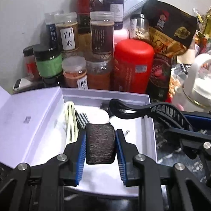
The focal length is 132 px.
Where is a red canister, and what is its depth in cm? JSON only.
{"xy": [133, 67], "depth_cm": 28.9}
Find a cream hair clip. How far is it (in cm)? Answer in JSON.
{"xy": [69, 122], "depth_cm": 26.3}
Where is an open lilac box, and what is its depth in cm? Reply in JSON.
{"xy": [151, 131], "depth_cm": 23.9}
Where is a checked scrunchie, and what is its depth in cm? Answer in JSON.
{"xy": [82, 119], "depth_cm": 27.9}
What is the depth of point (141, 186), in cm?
5.6
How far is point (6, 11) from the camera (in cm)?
26.3
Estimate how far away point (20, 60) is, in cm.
38.2
